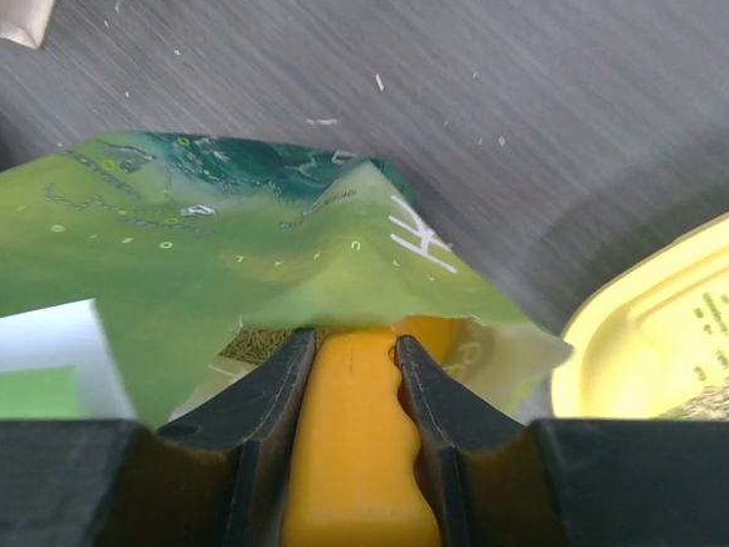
Who's farther from the camera here, the orange scoop at pixel <357, 482> or point <105, 204>? -> Point <105, 204>
how far apart point <105, 204> and the orange scoop at pixel <357, 482>
Report lengths in millimeters. -> Roughly 157 millimeters
Point <277, 491>: more than 100 millimeters from the lens or not? Return a boolean. -> False
Measure how far point <47, 343> and point <278, 123> are from each other. Report lengths in millimeters. -> Roughly 297 millimeters
